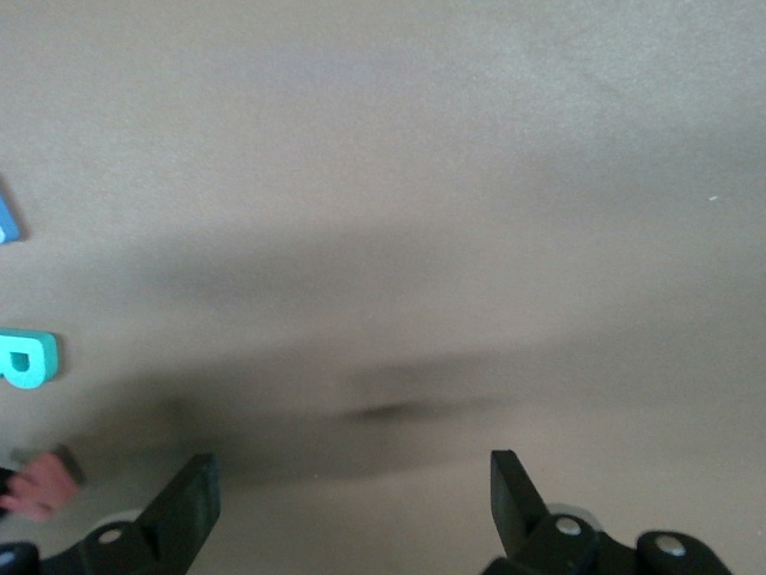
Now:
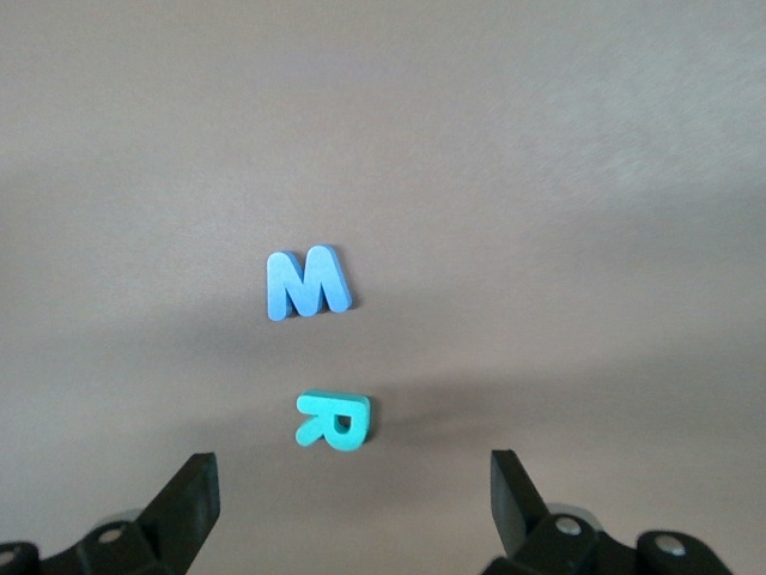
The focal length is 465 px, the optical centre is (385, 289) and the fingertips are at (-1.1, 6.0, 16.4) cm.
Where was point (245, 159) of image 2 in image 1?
out of view
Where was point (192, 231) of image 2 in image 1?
out of view
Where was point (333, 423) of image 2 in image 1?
[10, 362]
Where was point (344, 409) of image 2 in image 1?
[20, 346]
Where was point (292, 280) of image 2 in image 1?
out of view
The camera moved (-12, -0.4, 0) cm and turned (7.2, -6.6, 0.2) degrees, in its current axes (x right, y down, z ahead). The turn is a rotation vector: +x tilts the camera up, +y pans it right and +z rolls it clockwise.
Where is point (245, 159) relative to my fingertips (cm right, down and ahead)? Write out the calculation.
Match in image 1: out of view, so can't triangulate
Depth by eye ≈ 21.6 cm
Right of the camera = (x - centre x) * depth / focal length = (245 - 385) * 21.6 / 465 = -6.5 cm
Down from the camera = (y - centre y) * depth / focal length = (159 - 289) * 21.6 / 465 = -6.0 cm
Offset = (right, down, depth) - fingertips = (-6.5, -6.0, 21.6) - (-1.1, 6.0, 16.4) = (-5.4, -12.0, 5.2) cm
Between the fingers? no
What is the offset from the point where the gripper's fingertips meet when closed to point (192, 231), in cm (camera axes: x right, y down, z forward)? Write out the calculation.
Match in image 1: out of view, so can't triangulate
Depth by eye ≈ 22.5 cm
Right of the camera = (x - centre x) * depth / focal length = (192 - 385) * 22.5 / 465 = -9.3 cm
Down from the camera = (y - centre y) * depth / focal length = (231 - 289) * 22.5 / 465 = -2.8 cm
Offset = (right, down, depth) - fingertips = (-9.3, -2.8, 22.5) - (-1.1, 6.0, 16.4) = (-8.2, -8.8, 6.1) cm
Between the fingers? no
